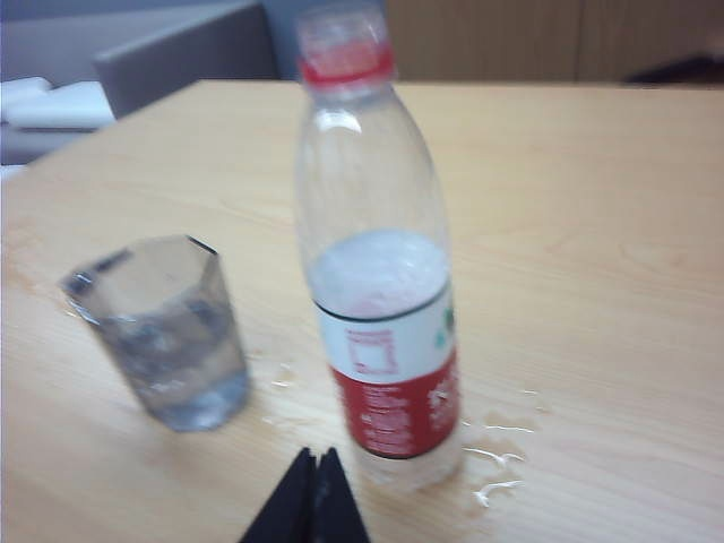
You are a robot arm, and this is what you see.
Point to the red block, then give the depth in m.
Not in the image
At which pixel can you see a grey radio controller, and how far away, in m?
Not in view
